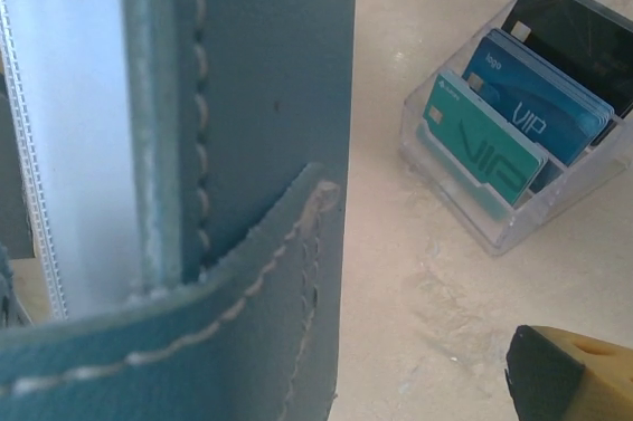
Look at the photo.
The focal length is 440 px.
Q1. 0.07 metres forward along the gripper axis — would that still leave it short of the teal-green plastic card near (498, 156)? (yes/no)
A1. yes

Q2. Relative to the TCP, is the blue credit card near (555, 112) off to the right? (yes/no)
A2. yes

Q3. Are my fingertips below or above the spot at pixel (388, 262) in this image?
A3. below

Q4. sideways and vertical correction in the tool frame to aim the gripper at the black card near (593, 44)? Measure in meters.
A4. right by 0.158 metres; up by 0.036 metres

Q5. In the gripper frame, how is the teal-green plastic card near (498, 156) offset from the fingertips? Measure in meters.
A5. right by 0.119 metres; down by 0.026 metres; forward by 0.168 metres

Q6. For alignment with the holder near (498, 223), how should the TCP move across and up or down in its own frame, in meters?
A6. right by 0.128 metres; down by 0.071 metres

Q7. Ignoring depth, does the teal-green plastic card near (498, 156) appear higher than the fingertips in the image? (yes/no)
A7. yes

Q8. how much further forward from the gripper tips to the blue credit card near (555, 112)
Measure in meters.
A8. 0.162 metres

